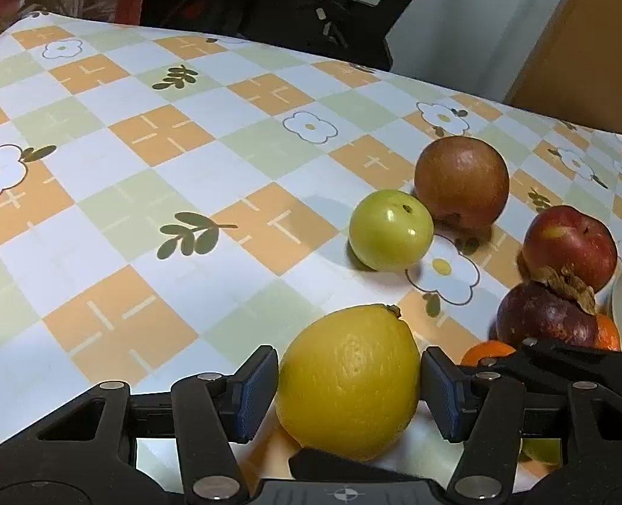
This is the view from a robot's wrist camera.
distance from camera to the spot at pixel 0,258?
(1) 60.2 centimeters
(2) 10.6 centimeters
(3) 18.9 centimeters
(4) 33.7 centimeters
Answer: (3) 18.9 centimeters
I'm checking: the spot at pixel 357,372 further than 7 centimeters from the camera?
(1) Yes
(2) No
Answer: (1) Yes
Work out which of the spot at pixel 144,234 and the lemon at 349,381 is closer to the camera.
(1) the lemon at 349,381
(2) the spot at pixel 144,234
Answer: (1) the lemon at 349,381
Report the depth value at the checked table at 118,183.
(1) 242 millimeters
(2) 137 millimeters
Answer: (1) 242 millimeters
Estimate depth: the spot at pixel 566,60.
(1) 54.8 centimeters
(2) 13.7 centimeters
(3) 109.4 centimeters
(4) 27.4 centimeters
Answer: (1) 54.8 centimeters
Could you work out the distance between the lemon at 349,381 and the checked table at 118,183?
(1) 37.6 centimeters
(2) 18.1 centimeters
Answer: (2) 18.1 centimeters
